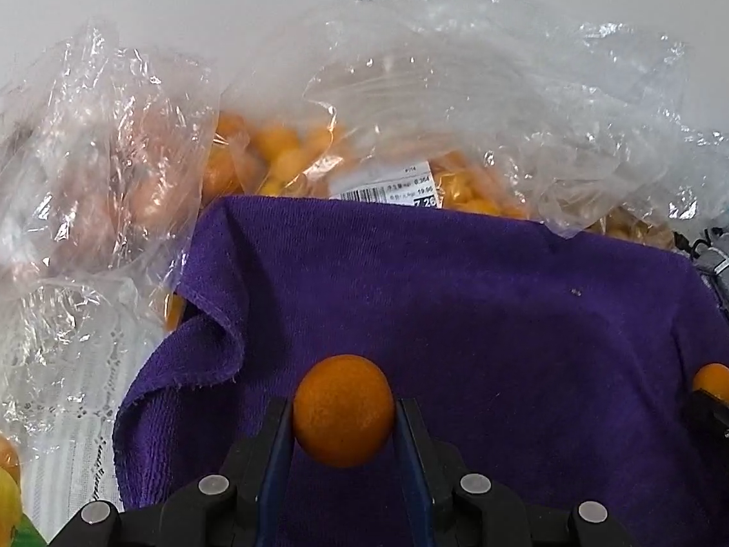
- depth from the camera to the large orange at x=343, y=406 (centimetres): 11
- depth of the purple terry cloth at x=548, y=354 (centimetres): 19
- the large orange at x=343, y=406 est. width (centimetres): 3
